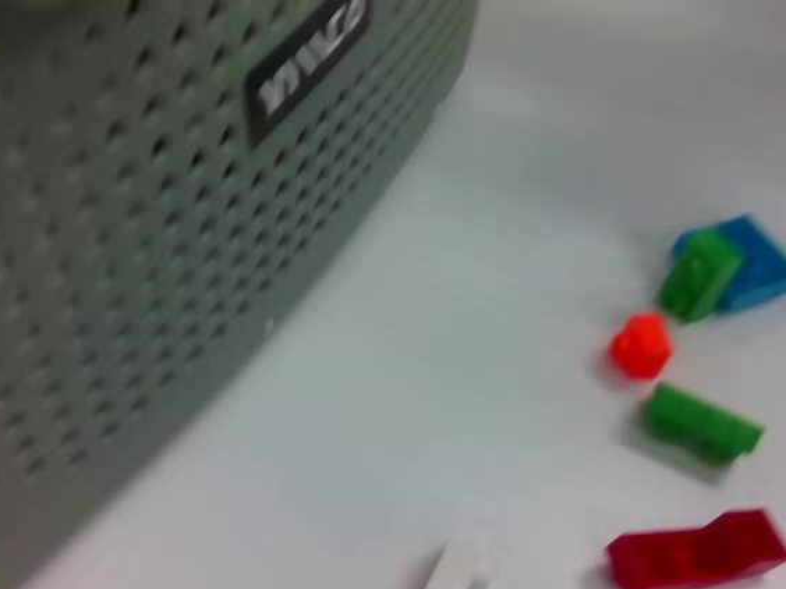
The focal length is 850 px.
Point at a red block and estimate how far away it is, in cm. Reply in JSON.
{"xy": [740, 546], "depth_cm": 23.0}
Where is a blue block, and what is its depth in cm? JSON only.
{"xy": [760, 281], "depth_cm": 29.2}
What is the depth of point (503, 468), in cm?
25.6
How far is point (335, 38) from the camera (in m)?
0.210
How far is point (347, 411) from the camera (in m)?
0.265
